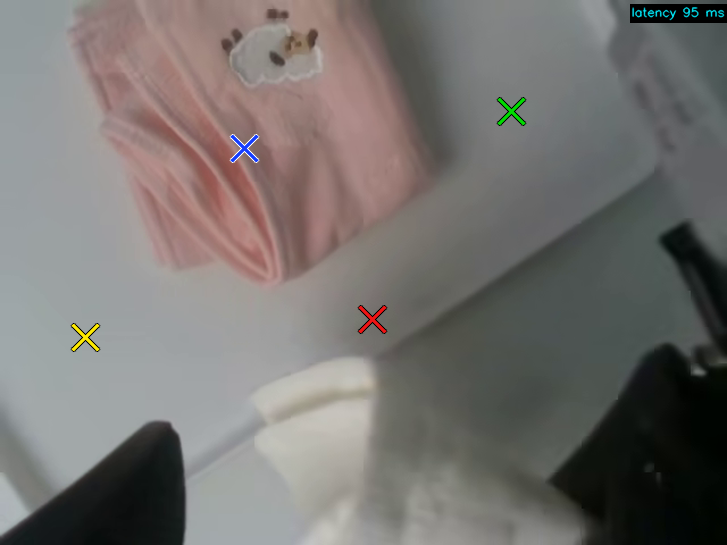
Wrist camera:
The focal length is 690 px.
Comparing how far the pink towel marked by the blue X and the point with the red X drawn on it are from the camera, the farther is the point with the red X drawn on it.
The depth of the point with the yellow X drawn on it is 31.5 cm.
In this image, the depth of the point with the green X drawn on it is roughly 35.8 cm.
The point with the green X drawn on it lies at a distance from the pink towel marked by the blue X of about 15.9 cm.
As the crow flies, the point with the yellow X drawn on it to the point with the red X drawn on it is 13.3 cm.
